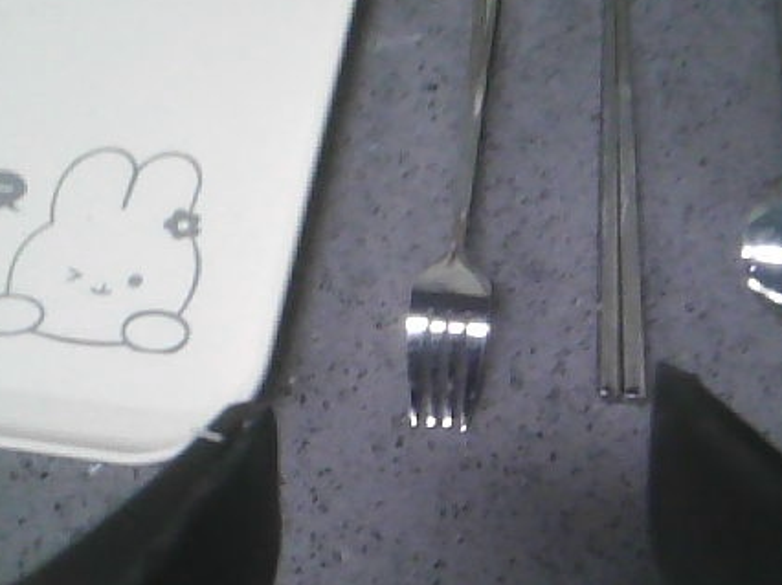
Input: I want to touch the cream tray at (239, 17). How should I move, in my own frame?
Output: Left: 8.3 centimetres; up: 2.2 centimetres; forward: 24.1 centimetres.
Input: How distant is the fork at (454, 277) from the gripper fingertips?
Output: 16.8 centimetres.
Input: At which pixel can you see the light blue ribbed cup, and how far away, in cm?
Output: No light blue ribbed cup in view.
